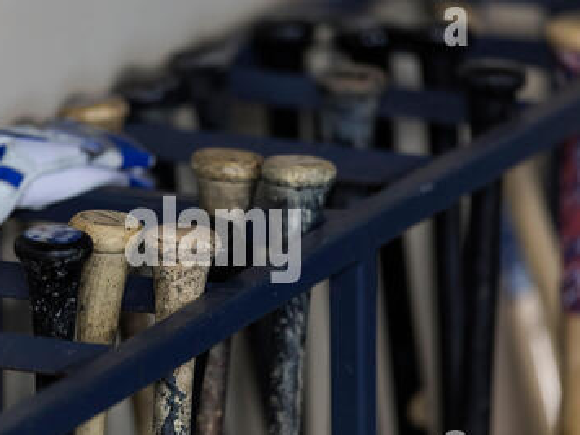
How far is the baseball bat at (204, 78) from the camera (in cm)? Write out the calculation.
Opposite edges: (209, 40), (208, 130)
Physical size ≈ 7.7 cm
Size in pixels = √((209 − 208)² + (130 − 40)²) = 90 px
Focal length ≈ 2480 px
Distance from the camera = focal length × physical size / size in pixels = 2480 × 7.7 / 90 = 212.2 cm
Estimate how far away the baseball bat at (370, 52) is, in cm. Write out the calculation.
Opposite edges: (346, 21), (391, 148)
Physical size ≈ 11.9 cm
Size in pixels = √((391 − 346)² + (148 − 21)²) = 135 px
Distance from the camera = focal length × physical size / size in pixels = 2480 × 11.9 / 135 = 218.6 cm
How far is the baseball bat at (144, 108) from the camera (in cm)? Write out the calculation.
Opposite edges: (128, 68), (175, 190)
Physical size ≈ 10.8 cm
Size in pixels = √((175 − 128)² + (190 − 68)²) = 131 px
Distance from the camera = focal length × physical size / size in pixels = 2480 × 10.8 / 131 = 204.5 cm
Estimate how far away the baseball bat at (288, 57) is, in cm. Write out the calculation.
Opposite edges: (290, 18), (274, 136)
Physical size ≈ 10.5 cm
Size in pixels = √((290 − 274)² + (136 − 18)²) = 119 px
Distance from the camera = focal length × physical size / size in pixels = 2480 × 10.5 / 119 = 218.8 cm
